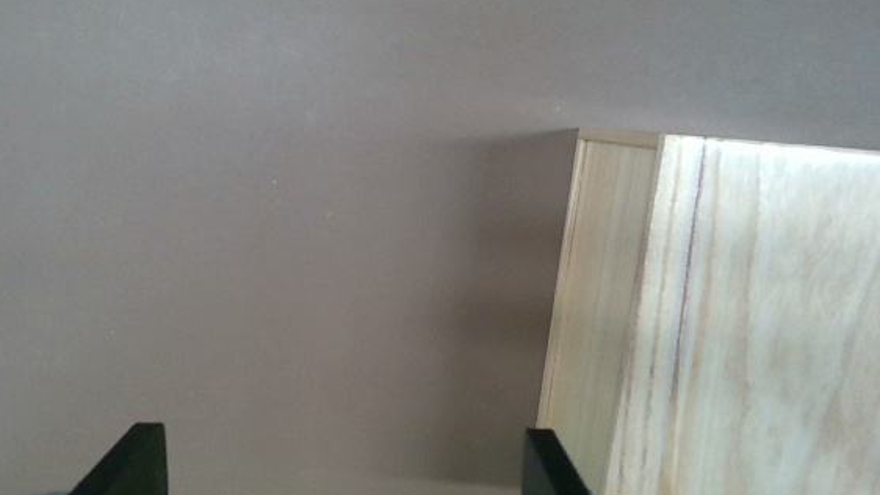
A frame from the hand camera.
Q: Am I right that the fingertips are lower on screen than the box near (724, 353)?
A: Yes.
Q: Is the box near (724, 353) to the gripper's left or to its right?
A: Right.
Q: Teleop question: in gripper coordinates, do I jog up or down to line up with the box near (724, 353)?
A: Down.
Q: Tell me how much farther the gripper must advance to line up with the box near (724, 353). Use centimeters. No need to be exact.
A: 27 centimeters.
